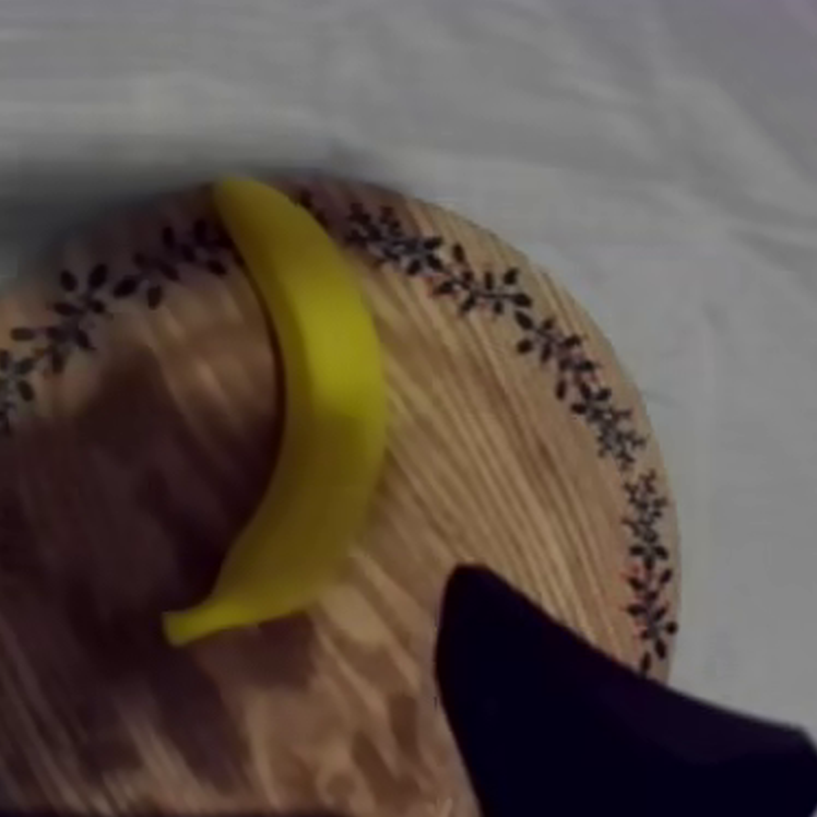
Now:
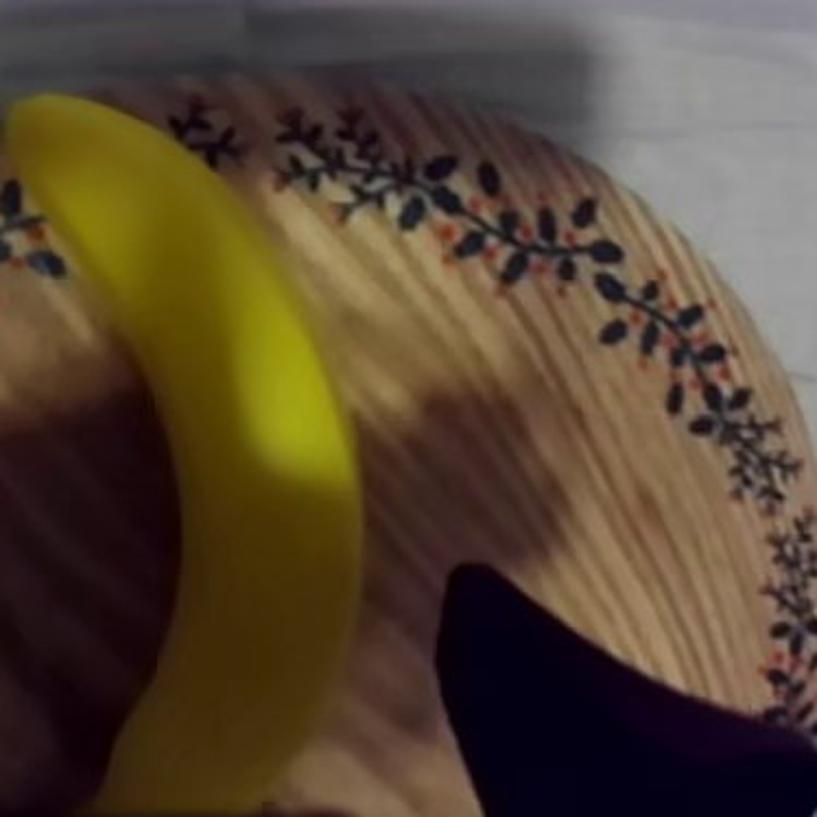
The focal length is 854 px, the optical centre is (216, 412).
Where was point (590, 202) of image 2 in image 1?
[514, 270]
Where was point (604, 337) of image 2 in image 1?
[518, 348]
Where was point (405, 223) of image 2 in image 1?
[410, 273]
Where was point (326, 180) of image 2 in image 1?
[370, 244]
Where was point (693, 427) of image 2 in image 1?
[573, 408]
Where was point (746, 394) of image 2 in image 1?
[607, 392]
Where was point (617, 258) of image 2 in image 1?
[527, 304]
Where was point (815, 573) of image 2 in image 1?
[658, 514]
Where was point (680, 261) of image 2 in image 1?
[566, 309]
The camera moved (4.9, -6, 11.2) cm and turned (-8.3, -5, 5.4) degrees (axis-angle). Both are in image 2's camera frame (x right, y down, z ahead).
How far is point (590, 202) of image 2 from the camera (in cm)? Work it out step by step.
Match in image 1: (514, 270)
Lens distortion: too large to triangulate
Depth by eye ≈ 15.8 cm
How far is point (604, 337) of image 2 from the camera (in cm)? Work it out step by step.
Match in image 1: (518, 348)
Lens distortion: too large to triangulate
Depth by eye ≈ 16.3 cm
